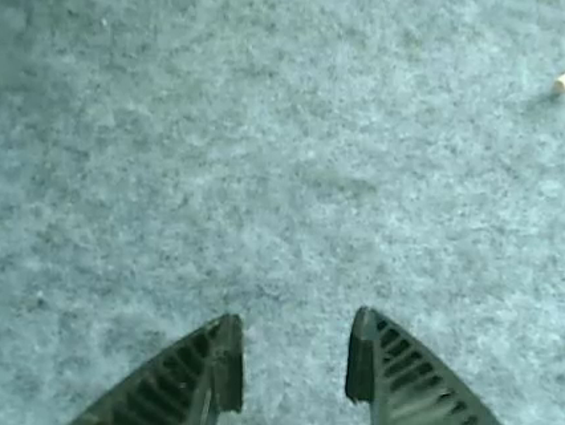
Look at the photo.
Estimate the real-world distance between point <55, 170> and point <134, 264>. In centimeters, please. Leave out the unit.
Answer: 2.9
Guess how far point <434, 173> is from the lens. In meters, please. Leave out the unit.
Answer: 0.153
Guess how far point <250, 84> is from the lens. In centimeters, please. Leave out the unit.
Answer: 15.0
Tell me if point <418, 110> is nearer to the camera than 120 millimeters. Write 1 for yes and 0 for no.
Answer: 0
